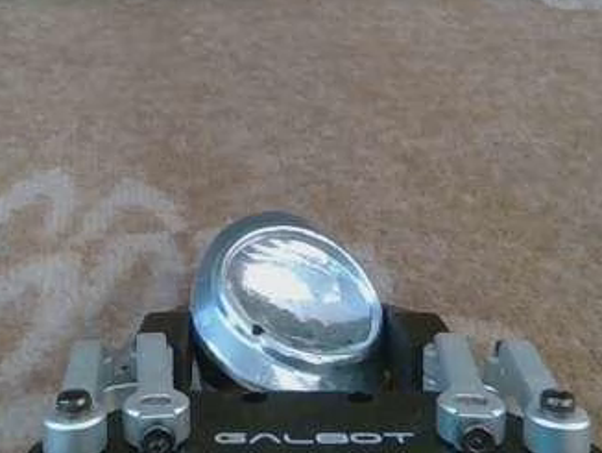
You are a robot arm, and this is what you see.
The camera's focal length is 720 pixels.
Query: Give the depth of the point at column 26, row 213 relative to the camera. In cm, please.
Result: 28.8 centimetres
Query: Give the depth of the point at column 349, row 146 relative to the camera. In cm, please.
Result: 35.6 centimetres
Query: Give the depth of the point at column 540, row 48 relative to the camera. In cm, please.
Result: 47.4 centimetres
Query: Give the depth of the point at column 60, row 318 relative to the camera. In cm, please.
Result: 24.8 centimetres
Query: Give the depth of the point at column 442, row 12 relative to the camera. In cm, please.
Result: 51.0 centimetres
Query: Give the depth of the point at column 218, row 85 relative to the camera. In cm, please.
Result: 39.1 centimetres
